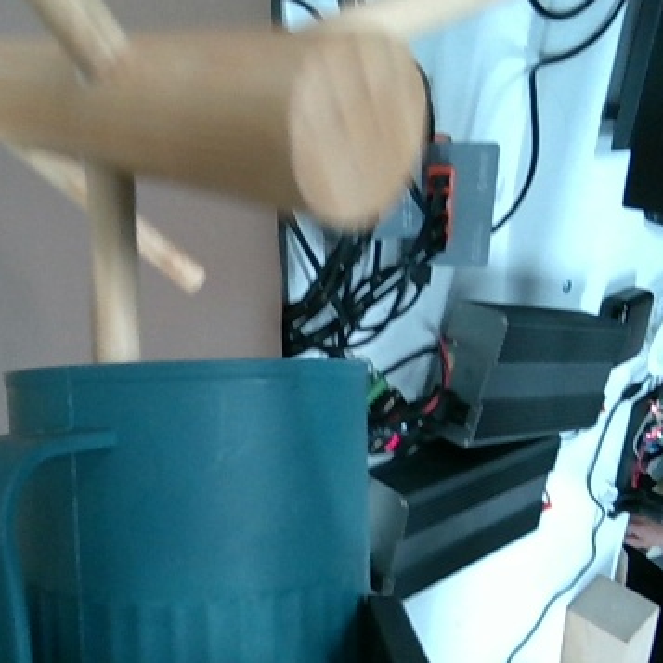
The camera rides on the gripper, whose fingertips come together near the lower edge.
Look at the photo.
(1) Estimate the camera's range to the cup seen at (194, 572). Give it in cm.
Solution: 12 cm.
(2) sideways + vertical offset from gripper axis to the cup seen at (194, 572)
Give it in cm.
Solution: 0 cm to the right, 3 cm up.
